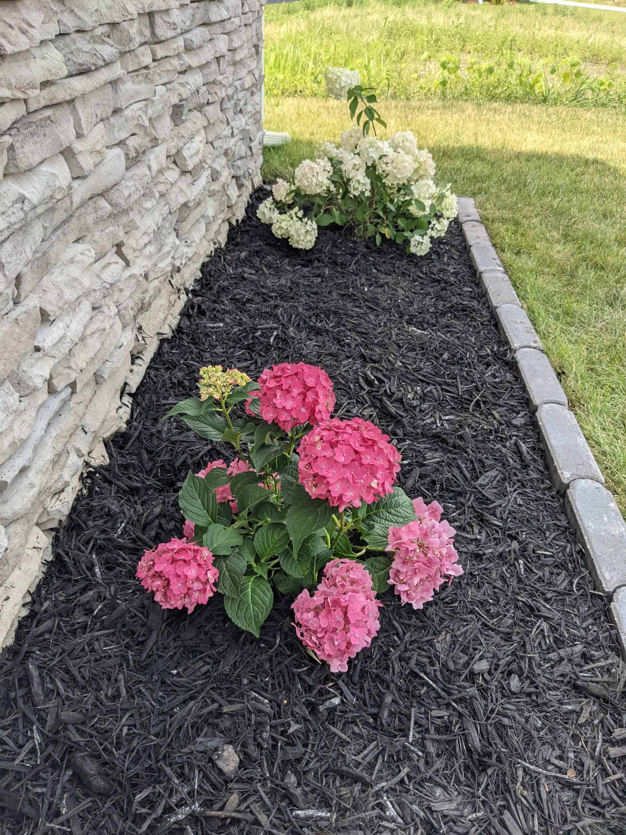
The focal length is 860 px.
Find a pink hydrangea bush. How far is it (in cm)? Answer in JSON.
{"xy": [297, 515], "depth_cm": 110.1}
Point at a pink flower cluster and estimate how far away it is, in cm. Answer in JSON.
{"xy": [422, 555], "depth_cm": 122.5}
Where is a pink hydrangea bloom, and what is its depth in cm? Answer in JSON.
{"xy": [338, 614], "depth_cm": 113.3}
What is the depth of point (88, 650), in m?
1.19
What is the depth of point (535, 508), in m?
1.48
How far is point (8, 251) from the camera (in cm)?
109.9
